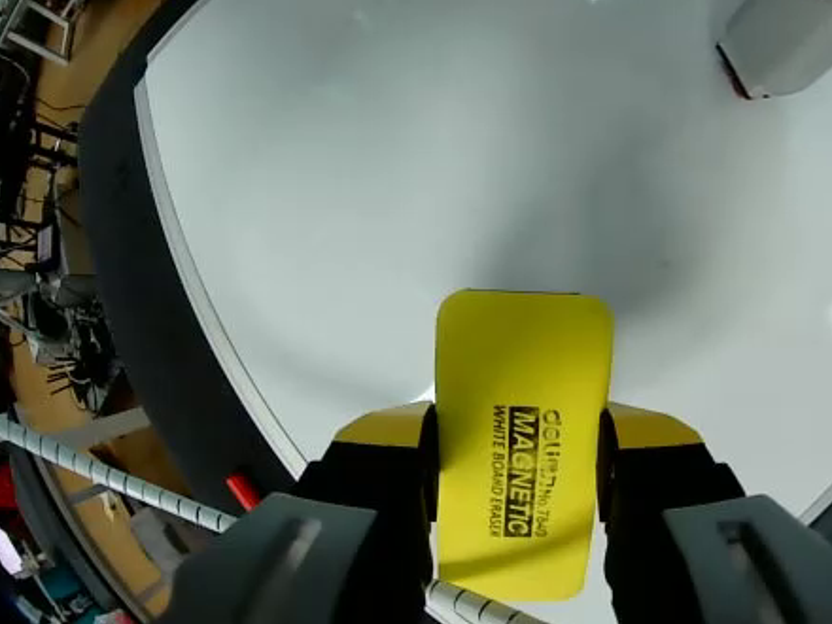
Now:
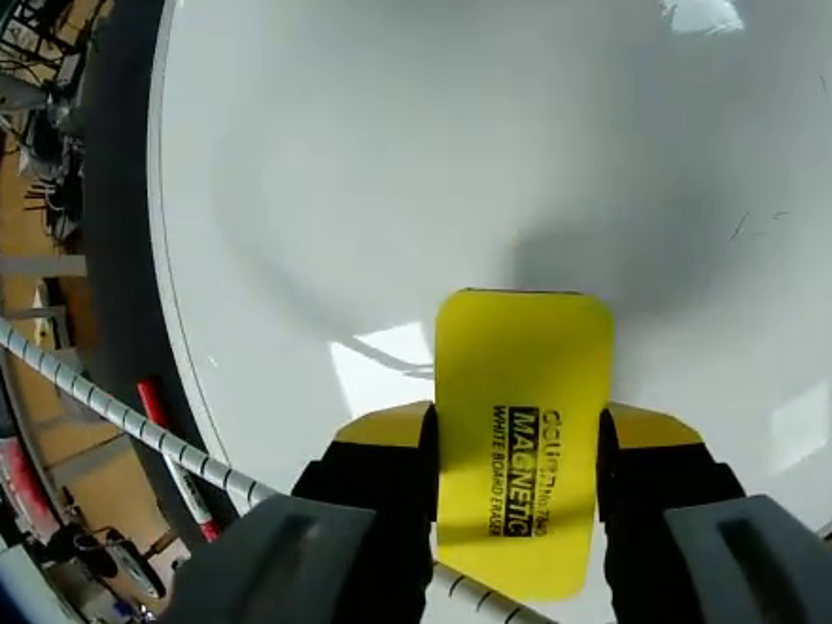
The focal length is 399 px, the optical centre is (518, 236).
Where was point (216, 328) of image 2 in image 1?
[298, 370]
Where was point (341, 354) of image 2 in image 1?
hidden
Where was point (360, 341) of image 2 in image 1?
hidden
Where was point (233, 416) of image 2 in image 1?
hidden
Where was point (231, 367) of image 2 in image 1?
[328, 405]
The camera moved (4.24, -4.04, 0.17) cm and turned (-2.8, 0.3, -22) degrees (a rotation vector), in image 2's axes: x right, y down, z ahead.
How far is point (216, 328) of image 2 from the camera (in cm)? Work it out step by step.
Match in image 1: (298, 370)
Lens distortion: too large to triangulate
Estimated depth ~ 18.0 cm
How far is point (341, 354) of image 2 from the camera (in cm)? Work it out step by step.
Match in image 1: hidden, so can't triangulate
Estimated depth ~ 18.0 cm
